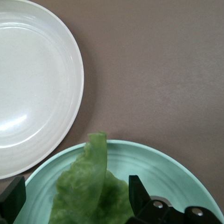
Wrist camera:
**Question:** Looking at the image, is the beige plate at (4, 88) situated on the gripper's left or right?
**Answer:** left

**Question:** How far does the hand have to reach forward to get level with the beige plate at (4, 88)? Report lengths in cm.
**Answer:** ~5.5 cm

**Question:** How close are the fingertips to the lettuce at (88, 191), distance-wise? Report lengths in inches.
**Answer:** ~0.6 in

